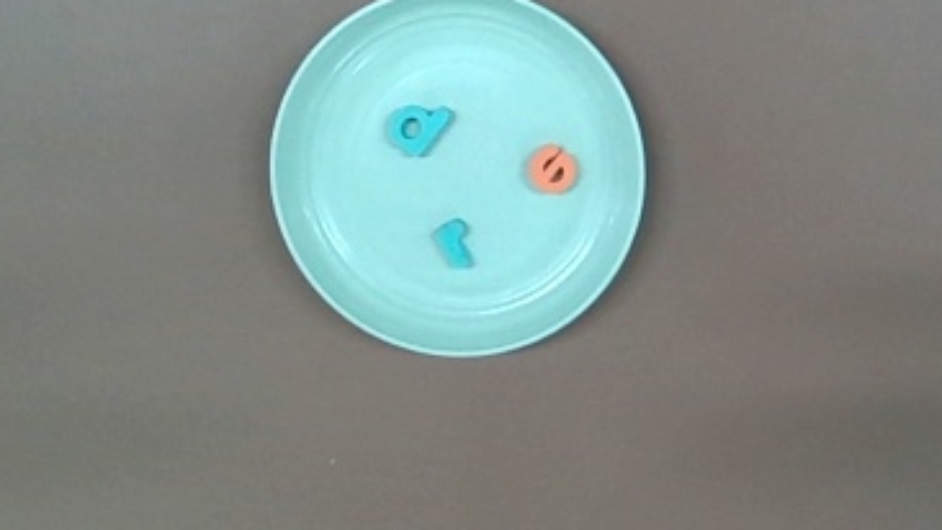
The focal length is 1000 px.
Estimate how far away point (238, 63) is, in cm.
54.0
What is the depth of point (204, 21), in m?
0.535
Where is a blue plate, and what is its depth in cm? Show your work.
Position in the image: (438, 248)
Endpoints: (271, 171), (644, 171)
Span in pixels = 644 − 271 = 373 px
Physical span ≈ 19.8 cm
Depth = focal length × physical span ÷ span in pixels = 1000 × 19.8 ÷ 373 = 53.1 cm
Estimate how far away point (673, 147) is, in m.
0.550
